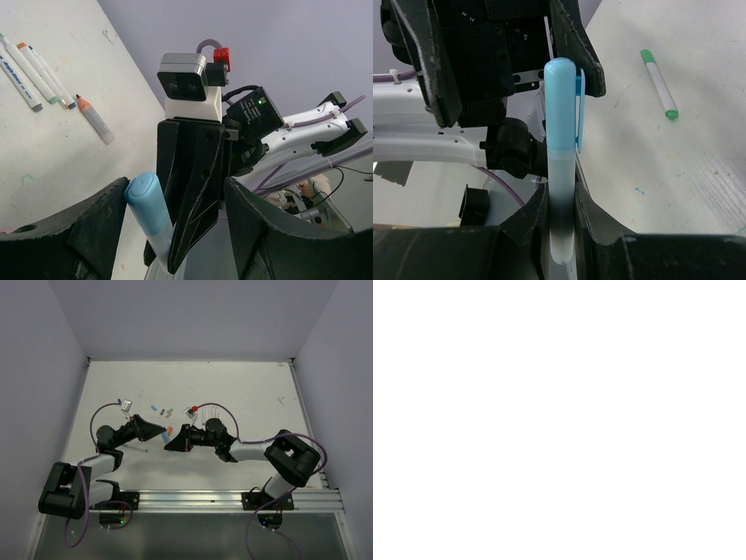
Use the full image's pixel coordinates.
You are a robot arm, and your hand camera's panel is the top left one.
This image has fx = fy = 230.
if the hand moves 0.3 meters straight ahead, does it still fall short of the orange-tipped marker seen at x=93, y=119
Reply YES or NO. NO
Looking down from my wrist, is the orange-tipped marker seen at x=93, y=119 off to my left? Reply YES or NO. YES
